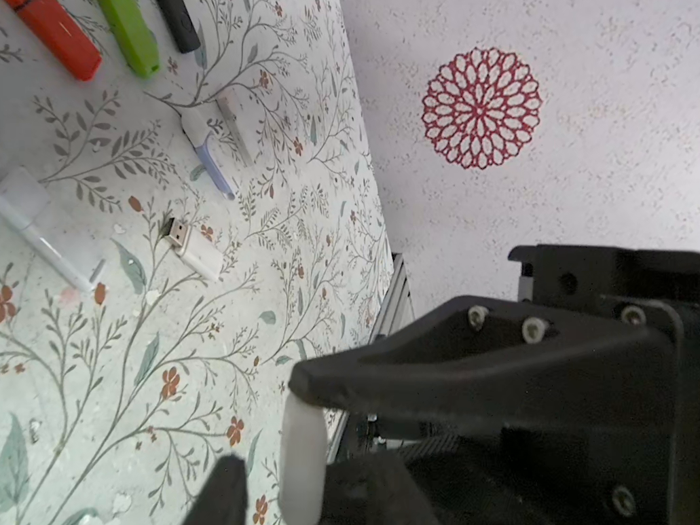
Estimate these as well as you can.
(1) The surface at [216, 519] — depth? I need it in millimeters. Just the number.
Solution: 75
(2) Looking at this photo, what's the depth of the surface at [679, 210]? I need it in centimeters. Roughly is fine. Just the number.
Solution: 70
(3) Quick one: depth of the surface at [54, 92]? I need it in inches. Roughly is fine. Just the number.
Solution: 7
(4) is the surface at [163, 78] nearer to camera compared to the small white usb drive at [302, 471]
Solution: Nope.
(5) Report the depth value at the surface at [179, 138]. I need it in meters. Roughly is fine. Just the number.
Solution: 0.26
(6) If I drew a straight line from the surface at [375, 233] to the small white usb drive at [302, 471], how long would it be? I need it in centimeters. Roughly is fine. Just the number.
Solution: 54
